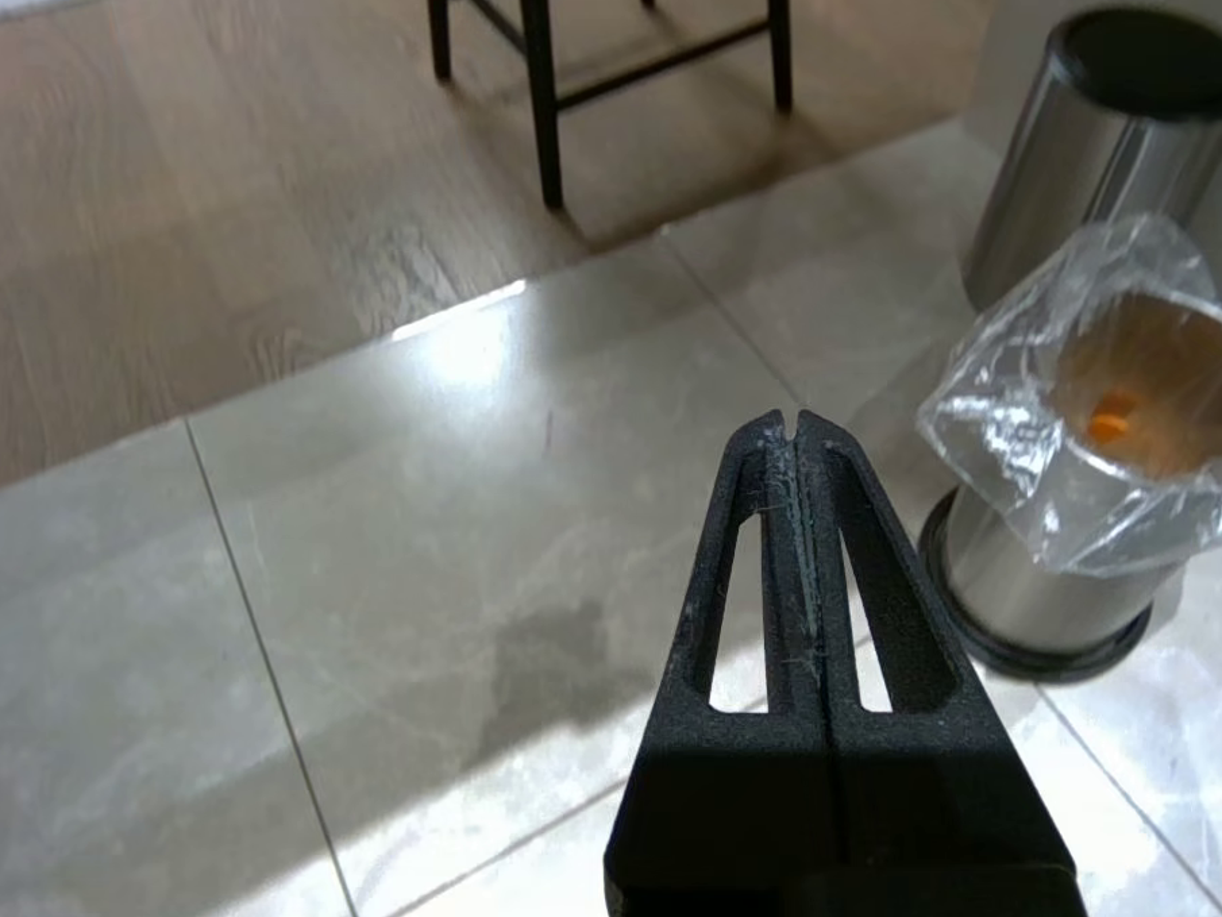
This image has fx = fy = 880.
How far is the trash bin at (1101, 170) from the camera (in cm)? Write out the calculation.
Physical size: about 20.2 cm
Opposite edges: (1012, 137), (1194, 206)
Apparent size = sqrt((1194 - 1012)^2 + (206 - 137)^2) = 195 px
Depth = focal length * physical size / apparent size = 880 * 20.2 / 195 = 91.2 cm
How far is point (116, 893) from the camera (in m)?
0.737
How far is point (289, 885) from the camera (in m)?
0.741
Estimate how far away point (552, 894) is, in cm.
74.0
